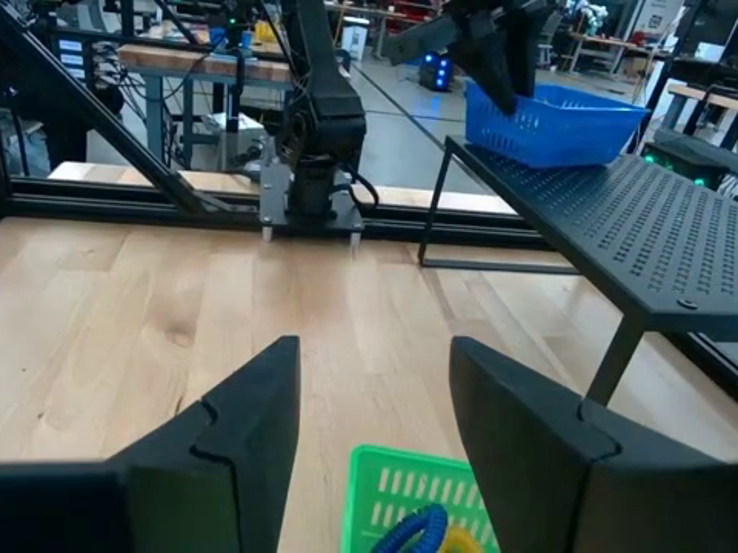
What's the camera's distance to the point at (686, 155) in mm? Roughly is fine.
3142
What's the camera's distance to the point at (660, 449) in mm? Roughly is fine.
65
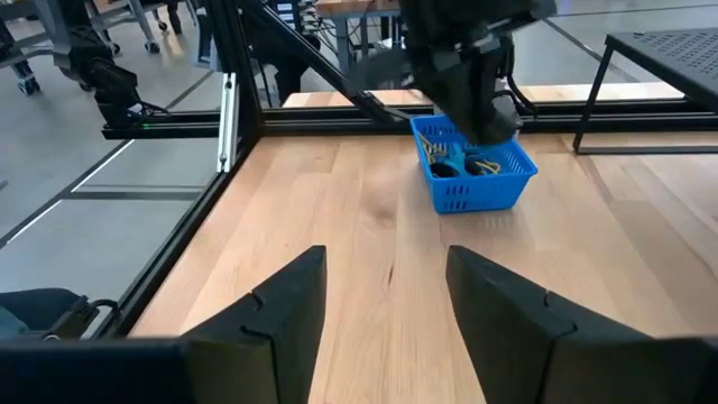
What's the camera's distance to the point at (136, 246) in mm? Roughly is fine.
1683
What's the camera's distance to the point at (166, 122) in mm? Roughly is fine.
643
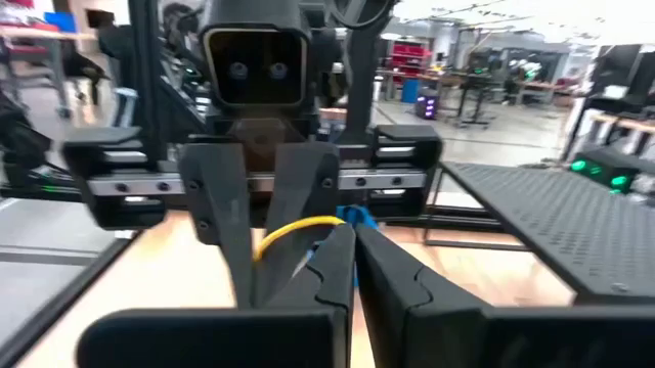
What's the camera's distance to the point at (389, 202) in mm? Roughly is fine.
198
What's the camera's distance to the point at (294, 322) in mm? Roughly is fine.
34
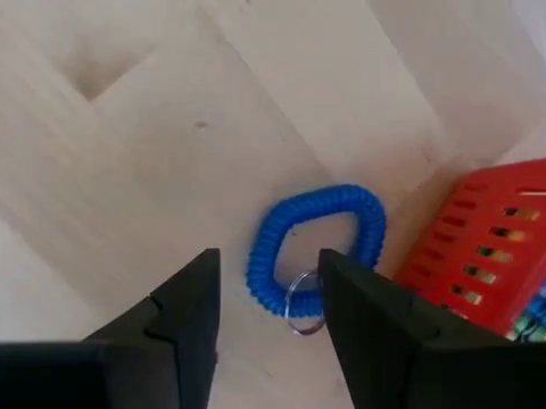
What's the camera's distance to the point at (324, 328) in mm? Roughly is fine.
151
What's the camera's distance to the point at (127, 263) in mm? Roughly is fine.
126
